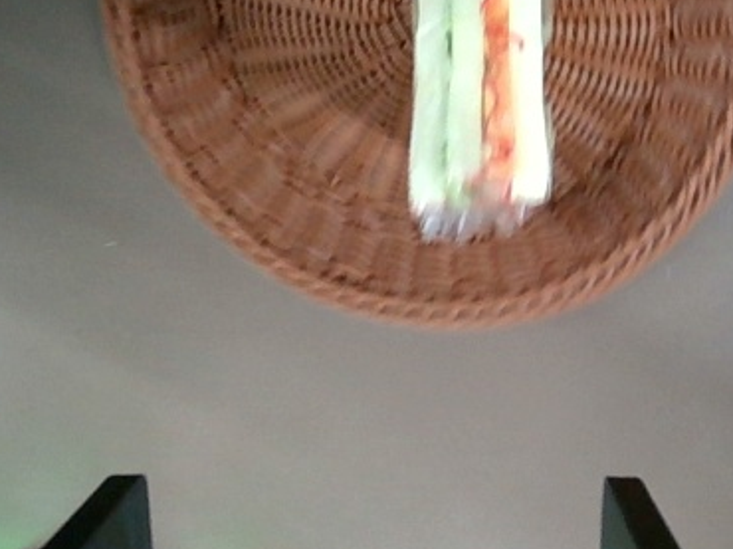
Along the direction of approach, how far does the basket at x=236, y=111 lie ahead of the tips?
25.0 centimetres.

